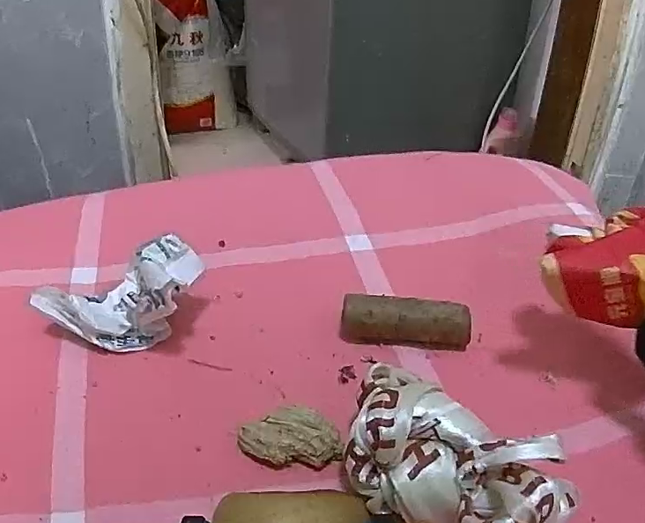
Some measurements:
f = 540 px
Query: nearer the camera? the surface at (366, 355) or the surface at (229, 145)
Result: the surface at (366, 355)
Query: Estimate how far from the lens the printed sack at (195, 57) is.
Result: 139.3 cm
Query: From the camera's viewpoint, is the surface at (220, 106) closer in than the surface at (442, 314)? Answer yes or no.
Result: no
